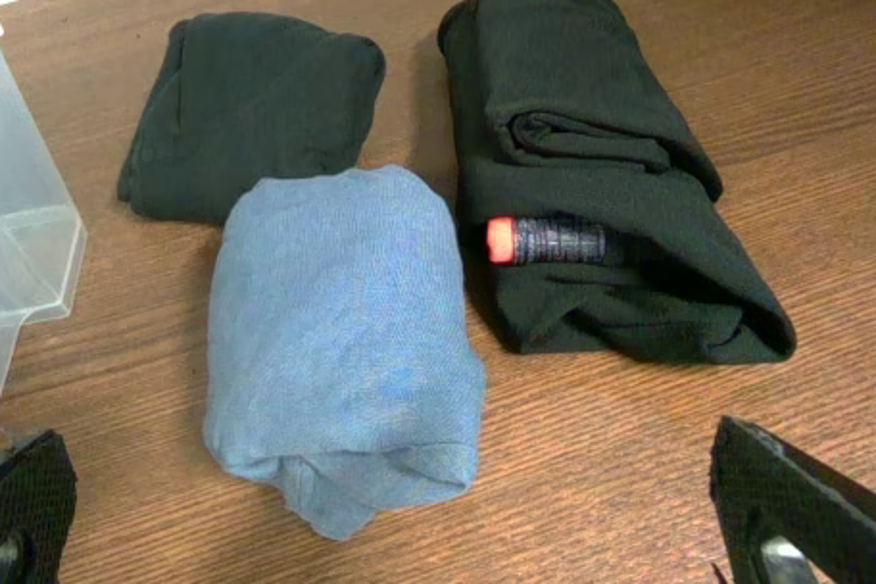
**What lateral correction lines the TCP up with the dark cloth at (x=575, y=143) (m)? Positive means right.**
0.085

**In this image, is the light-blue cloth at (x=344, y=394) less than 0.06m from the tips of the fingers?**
Nope

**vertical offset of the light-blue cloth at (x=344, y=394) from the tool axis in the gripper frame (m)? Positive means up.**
-0.048

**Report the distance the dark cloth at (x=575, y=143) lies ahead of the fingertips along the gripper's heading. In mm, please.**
181

